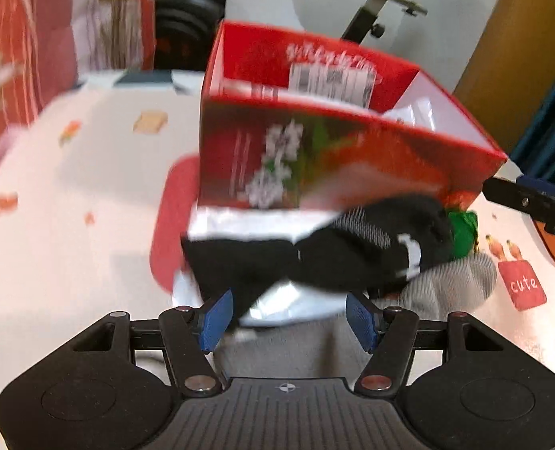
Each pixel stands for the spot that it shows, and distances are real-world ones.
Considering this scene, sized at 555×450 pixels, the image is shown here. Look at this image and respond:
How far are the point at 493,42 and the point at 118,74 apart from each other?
877 millimetres

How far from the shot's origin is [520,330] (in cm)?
25.7

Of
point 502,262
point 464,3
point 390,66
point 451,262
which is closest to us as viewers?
point 451,262

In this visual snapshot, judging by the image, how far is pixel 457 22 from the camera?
2.095 feet

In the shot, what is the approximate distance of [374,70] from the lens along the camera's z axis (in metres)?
0.38

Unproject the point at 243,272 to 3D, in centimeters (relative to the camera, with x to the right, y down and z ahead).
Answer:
(-2.3, 3.2, 20.1)

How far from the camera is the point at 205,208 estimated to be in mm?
263

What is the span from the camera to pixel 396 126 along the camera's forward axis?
0.694 ft

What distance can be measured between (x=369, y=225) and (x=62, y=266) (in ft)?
0.89

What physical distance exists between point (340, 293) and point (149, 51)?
81.4cm

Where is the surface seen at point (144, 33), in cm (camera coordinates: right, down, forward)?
(-35.5, -49.9, 60.8)

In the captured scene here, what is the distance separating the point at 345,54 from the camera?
0.36 metres

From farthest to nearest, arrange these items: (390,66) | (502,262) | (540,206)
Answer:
(390,66) > (502,262) > (540,206)

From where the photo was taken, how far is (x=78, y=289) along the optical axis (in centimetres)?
20.3

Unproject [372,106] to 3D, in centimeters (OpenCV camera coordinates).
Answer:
(14.9, -18.9, 43.1)

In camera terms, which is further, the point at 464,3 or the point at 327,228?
the point at 464,3

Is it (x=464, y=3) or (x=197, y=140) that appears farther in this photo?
(x=464, y=3)

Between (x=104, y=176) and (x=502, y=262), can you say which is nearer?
(x=104, y=176)

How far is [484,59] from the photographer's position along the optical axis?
0.56 metres

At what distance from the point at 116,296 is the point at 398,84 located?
0.46 m

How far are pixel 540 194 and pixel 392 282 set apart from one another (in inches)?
5.60

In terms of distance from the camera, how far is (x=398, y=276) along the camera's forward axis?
0.788 ft

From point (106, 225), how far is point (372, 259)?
0.782 feet
